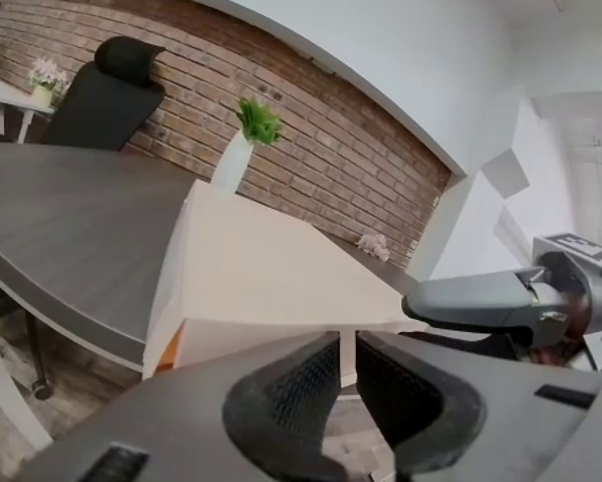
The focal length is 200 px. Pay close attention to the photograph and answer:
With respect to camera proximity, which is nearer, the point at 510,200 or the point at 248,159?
the point at 248,159

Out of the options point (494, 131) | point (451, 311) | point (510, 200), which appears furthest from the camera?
point (510, 200)

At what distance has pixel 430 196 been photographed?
1.047 metres

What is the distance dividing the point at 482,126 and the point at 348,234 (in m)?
1.113

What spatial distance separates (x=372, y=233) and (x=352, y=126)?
1.861 ft

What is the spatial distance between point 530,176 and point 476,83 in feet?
2.298

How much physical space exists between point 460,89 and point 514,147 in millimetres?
461

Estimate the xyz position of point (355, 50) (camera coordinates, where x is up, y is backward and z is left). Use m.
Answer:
(0.808, -0.631, -0.185)

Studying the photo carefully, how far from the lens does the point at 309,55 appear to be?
70.4 centimetres

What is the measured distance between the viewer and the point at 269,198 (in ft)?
2.961

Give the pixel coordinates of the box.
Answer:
[266, 273]

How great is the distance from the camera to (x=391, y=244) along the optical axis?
109.0cm

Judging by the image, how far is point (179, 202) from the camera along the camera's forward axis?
40.4cm

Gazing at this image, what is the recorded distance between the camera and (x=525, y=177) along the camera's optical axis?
2.394ft

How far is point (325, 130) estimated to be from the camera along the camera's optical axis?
84.9 cm

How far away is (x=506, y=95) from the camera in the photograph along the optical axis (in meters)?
0.671

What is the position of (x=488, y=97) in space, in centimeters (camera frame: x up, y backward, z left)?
(94.8, -76.3, -116.5)

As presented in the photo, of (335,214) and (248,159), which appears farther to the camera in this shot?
(335,214)
